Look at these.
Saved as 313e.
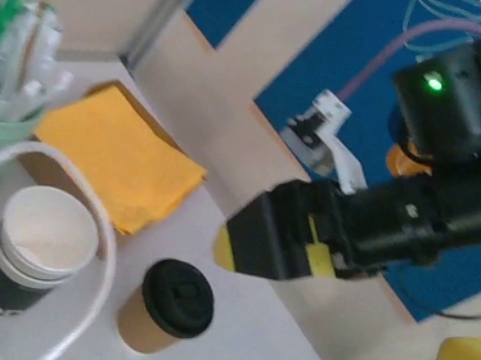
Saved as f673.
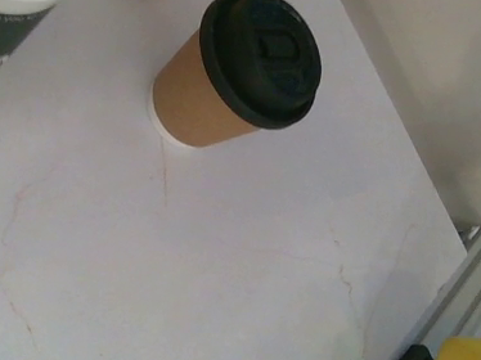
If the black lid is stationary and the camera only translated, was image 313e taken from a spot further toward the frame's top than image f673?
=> yes
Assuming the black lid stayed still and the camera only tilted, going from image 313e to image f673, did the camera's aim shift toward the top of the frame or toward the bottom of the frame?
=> toward the bottom of the frame
